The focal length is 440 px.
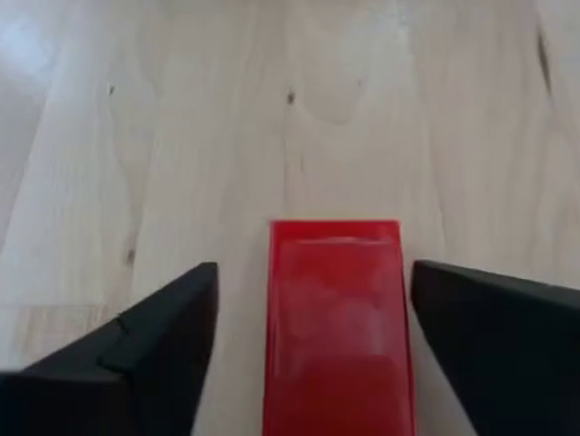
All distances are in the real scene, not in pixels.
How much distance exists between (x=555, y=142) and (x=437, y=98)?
0.129 ft

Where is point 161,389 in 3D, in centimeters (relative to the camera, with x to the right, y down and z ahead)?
(-2.0, 2.7, 6.8)

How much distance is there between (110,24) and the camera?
18.4 cm

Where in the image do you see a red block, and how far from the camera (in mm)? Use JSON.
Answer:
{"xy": [336, 323], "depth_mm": 104}

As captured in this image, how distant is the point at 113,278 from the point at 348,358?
78 mm

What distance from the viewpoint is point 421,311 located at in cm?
10.1

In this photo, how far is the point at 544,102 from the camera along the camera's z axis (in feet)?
0.476

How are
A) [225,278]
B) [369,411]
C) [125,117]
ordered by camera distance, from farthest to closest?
[125,117]
[225,278]
[369,411]

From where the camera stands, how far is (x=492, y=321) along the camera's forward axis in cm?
7.5

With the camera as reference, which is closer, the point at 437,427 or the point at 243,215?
the point at 437,427

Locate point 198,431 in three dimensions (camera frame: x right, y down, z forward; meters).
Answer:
(-0.024, 0.056, 0.115)

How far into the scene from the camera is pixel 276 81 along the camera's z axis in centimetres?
16.0

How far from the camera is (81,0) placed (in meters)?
0.192

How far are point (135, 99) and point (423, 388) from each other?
5.48 inches

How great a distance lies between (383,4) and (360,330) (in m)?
0.132

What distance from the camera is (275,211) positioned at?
0.139 m

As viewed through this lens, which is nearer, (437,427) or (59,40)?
(437,427)

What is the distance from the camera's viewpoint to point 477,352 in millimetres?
79
